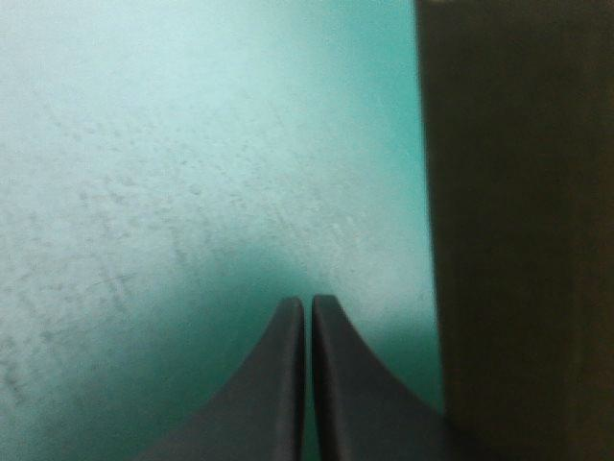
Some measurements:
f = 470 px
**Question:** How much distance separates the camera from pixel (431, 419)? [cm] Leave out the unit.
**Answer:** 6.7

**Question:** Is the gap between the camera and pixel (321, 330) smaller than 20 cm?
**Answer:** yep

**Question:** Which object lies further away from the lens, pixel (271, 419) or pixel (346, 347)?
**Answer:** pixel (346, 347)

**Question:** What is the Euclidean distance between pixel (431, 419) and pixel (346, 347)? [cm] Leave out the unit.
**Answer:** 2.5

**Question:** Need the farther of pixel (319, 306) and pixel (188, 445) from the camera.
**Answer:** pixel (319, 306)

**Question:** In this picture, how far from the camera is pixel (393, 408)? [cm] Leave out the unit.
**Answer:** 7.0

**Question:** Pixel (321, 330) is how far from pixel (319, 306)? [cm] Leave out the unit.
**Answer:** 1.2

